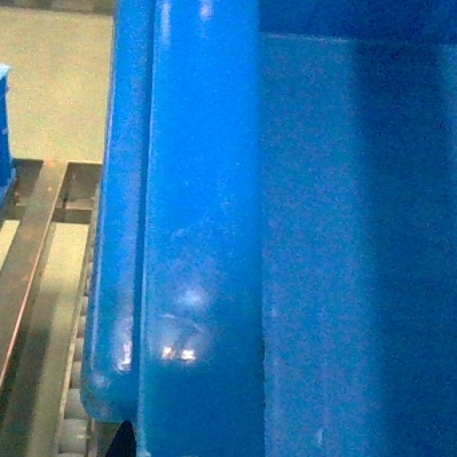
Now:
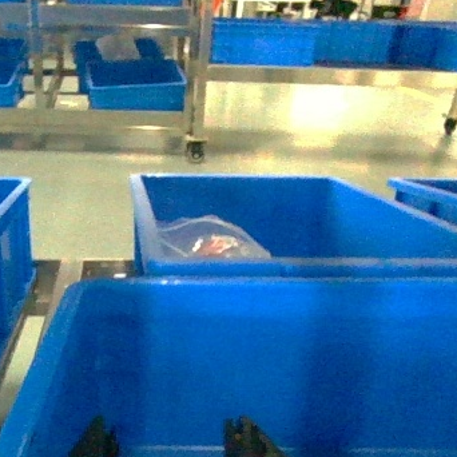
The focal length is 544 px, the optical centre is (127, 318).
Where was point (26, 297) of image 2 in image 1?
[1, 203]
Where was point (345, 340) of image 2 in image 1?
hidden
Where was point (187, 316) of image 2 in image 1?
hidden
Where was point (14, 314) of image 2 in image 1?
out of view
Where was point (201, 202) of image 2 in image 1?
hidden
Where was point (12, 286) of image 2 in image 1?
out of view
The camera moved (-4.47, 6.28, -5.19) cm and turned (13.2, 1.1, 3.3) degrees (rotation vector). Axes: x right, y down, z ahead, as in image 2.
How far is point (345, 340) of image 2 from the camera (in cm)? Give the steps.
Match in image 1: hidden, so can't triangulate
Depth by eye ≈ 44.2 cm
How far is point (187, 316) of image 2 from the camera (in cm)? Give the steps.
Match in image 1: hidden, so can't triangulate
Depth by eye ≈ 43.9 cm
